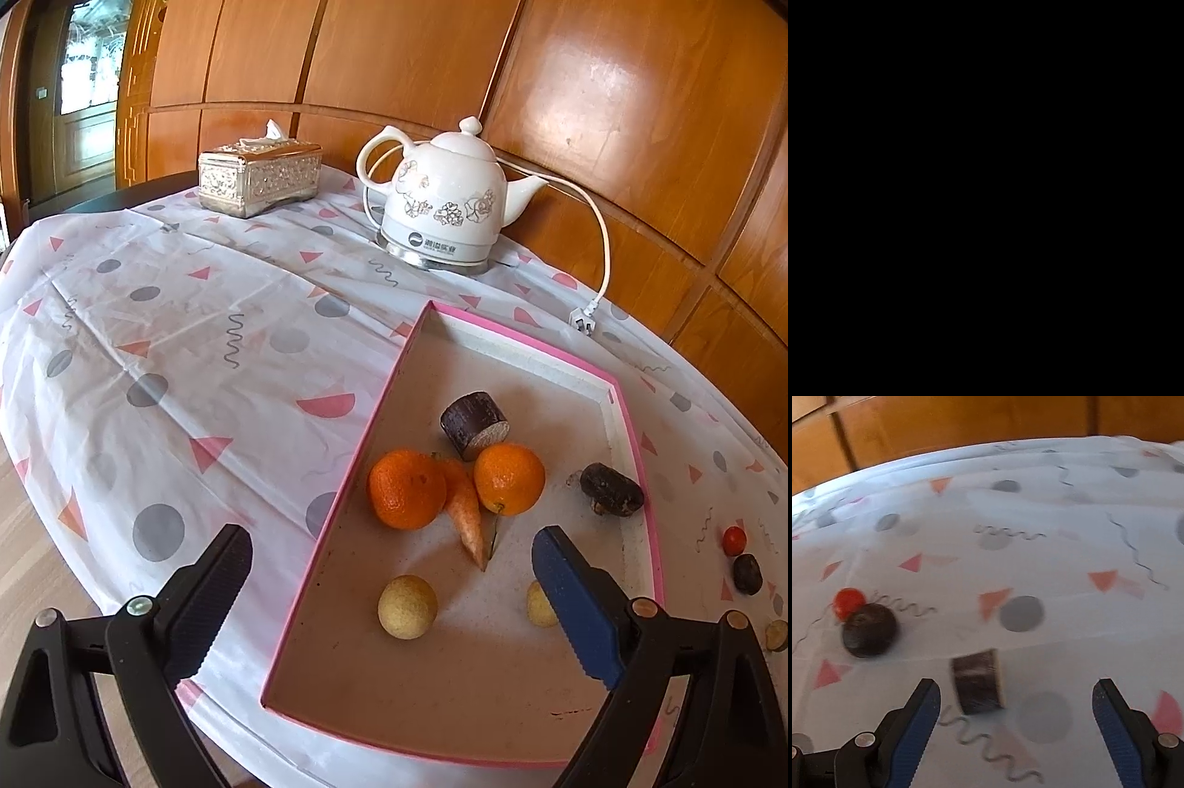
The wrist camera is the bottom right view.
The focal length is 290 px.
Q: is the short dark stump @ column 977, row 686 thinner than 0.057 m across
Yes or no?
A: Yes
Q: Of the two, the short dark stump @ column 977, row 686 and the round dark fruit @ column 869, row 630, which is closest to the camera?
A: The short dark stump
